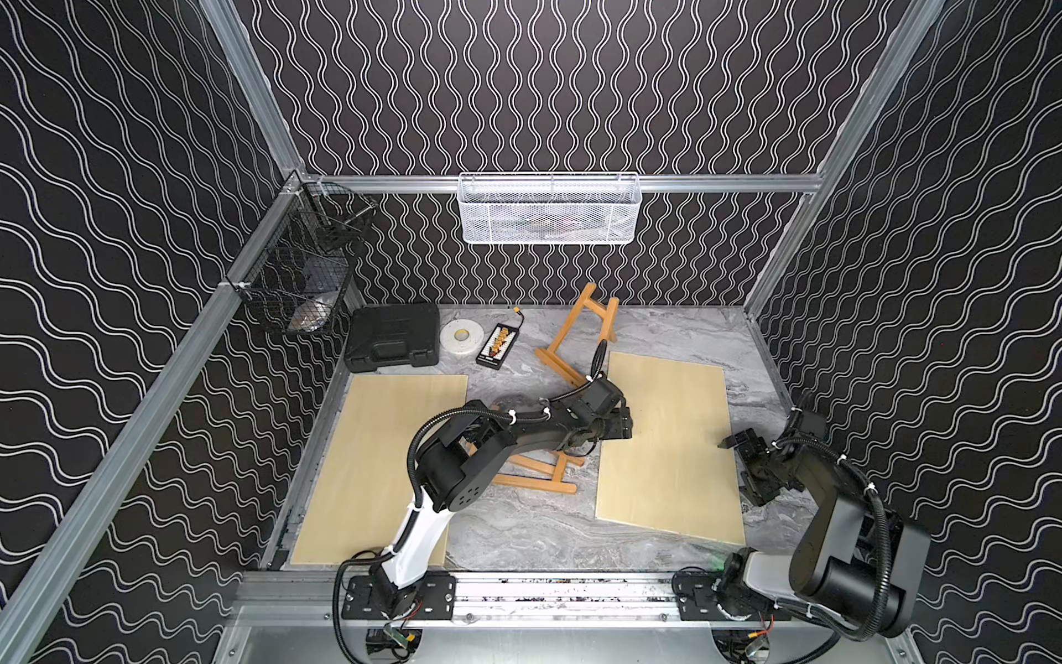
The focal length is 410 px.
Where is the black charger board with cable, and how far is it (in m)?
(493, 354), 1.100 m
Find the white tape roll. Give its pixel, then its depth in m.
(461, 338), 1.152 m
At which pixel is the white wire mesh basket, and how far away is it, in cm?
(561, 204), 61.1 cm
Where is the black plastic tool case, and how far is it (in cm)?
(380, 337), 108.2 cm
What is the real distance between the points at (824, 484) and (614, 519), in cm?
42.0
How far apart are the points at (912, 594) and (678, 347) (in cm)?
77.4
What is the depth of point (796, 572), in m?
0.473
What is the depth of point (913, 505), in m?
0.713
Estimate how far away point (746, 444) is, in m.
0.816
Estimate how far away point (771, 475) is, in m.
0.751
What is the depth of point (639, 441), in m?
0.957
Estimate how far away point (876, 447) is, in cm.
79.7
